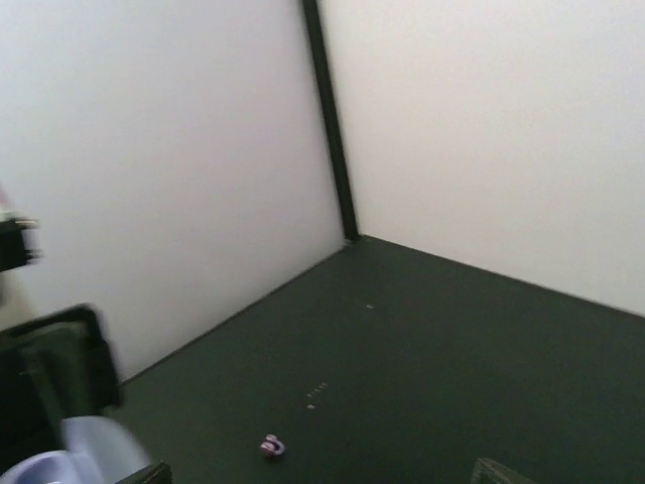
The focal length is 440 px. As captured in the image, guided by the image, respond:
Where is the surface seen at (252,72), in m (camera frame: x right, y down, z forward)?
(-0.127, -0.307, 0.784)

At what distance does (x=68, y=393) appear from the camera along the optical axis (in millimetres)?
182

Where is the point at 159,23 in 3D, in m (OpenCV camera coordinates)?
(-0.251, -0.336, 0.661)

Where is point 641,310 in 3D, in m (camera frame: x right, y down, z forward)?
(0.452, 0.096, 0.625)

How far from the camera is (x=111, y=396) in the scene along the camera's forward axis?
21.1cm

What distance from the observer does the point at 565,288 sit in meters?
0.70

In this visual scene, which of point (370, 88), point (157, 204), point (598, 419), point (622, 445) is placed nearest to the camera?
point (622, 445)

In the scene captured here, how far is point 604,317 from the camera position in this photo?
0.63m

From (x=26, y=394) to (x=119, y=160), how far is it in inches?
21.34

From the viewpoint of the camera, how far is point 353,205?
1.00 meters

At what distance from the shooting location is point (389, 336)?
2.224ft

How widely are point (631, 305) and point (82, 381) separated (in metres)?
0.71

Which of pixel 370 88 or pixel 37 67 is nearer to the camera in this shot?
pixel 37 67

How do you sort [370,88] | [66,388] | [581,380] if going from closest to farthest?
[66,388], [581,380], [370,88]

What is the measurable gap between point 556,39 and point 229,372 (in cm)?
64.9

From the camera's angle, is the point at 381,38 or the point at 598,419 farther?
the point at 381,38

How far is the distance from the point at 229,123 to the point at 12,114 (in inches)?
12.86

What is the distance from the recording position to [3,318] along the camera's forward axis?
0.20 metres

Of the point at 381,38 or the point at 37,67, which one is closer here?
the point at 37,67

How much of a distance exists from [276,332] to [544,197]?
0.47 m

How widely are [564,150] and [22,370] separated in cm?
65.9

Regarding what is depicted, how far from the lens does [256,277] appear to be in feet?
2.92

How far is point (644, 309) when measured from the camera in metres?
0.62
